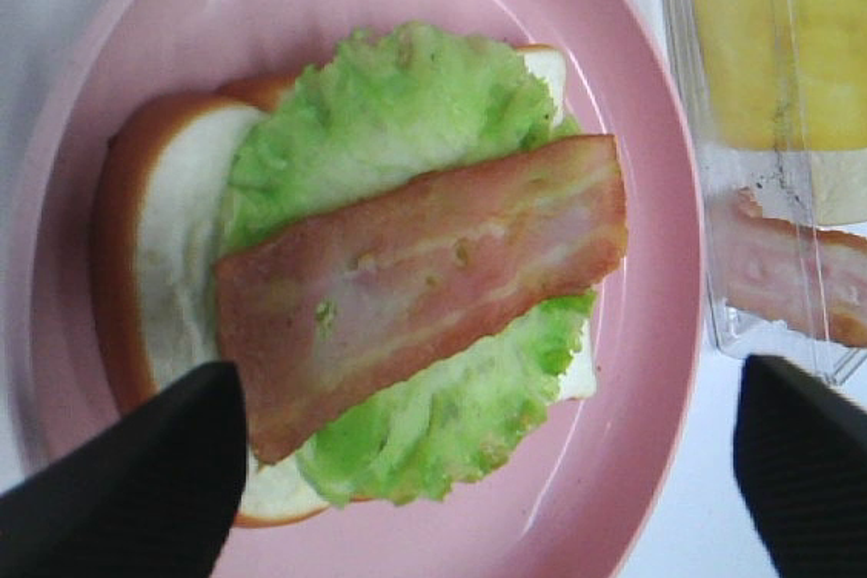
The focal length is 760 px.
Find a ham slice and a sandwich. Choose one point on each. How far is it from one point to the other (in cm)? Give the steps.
Ham slice: pixel (371, 291), depth ≈ 16.3 cm
Sandwich: pixel (425, 119), depth ≈ 18.2 cm
Difference in the image plane ≈ 4.1 cm
Depth difference = 18.2 − 16.3 = 1.9 cm
Distance = √(difference in the image plane² + depth difference²) = √(4.1² + 1.9²) = 4.5 cm
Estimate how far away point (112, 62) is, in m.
0.144
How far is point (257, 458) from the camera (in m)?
0.148
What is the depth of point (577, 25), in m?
0.234
